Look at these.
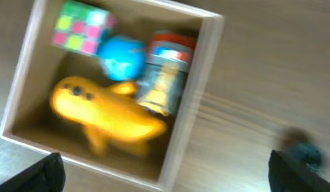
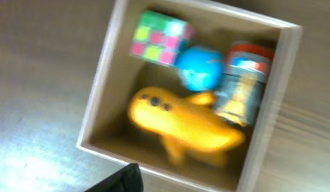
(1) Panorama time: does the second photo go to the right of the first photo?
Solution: no
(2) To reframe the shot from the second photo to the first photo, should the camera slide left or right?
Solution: right
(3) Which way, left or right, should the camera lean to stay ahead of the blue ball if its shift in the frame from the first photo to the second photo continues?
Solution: right
